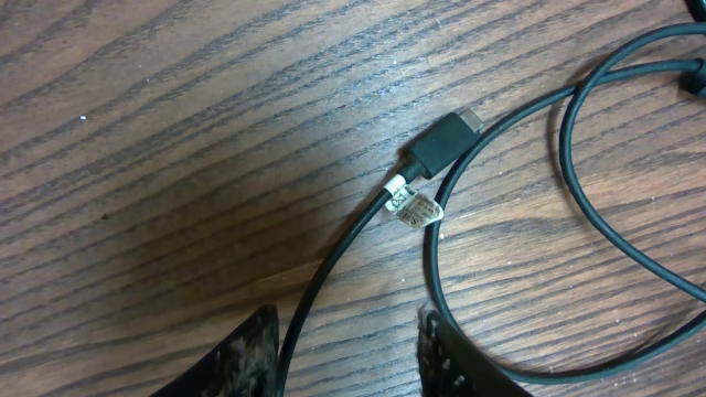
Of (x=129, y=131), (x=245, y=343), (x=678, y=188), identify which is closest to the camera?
(x=245, y=343)

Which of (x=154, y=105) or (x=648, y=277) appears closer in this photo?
(x=154, y=105)

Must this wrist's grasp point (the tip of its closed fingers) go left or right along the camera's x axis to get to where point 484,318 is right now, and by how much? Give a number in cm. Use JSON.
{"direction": "right", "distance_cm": 4.6}

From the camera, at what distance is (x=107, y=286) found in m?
0.109

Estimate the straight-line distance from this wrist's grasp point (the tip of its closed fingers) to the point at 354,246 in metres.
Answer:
0.028

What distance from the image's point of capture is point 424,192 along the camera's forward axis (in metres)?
0.117

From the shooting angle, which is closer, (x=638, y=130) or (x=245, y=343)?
(x=245, y=343)

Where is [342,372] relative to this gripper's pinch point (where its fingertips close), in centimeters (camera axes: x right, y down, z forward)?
(-0.3, 2.4, 2.4)

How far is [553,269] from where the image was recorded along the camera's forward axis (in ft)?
0.408

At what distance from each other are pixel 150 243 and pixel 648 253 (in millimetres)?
170

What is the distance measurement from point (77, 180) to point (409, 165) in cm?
10.0

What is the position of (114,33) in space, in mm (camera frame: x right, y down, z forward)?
(-70, -49, 104)

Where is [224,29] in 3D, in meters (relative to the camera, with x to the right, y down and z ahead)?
(-0.039, -0.051, 0.107)

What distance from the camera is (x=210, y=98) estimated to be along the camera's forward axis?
0.355ft

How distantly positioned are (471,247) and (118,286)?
0.370 feet

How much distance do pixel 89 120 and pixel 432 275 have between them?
114 millimetres

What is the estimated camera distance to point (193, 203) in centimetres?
11.0

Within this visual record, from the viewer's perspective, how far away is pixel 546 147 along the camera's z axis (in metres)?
0.121

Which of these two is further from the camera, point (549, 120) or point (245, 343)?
point (549, 120)

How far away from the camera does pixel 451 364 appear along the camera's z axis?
6.6 centimetres

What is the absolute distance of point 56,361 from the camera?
109mm

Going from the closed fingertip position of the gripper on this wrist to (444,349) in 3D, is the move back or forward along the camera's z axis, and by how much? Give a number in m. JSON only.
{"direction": "back", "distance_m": 0.024}

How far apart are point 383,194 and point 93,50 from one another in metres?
0.095

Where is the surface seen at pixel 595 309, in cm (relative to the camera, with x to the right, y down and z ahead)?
(8.6, 3.9, 12.7)

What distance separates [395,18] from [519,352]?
0.120 m

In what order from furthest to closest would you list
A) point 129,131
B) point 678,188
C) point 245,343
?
point 678,188 → point 129,131 → point 245,343

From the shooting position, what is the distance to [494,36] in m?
0.116
